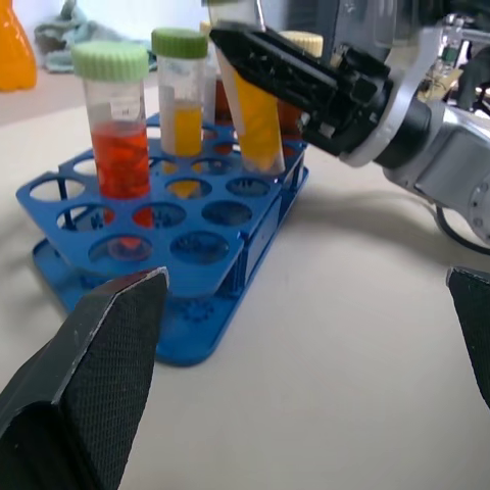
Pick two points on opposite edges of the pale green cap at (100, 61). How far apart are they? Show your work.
Real span ≈ 3.4 cm
Endpoints: (72, 61), (148, 61)
Span in the image = 148 − 72 = 76 px
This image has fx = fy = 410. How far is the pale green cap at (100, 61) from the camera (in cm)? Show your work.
Distance from the camera = focal length × real span / span in the image = 410 × 3.4 / 76 = 18.3 cm
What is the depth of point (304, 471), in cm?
15.3
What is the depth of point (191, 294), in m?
0.169
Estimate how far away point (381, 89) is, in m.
0.236
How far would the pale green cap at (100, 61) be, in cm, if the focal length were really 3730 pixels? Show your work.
Distance from the camera = focal length × real span / span in the image = 3730 × 3.4 / 76 = 166.9 cm
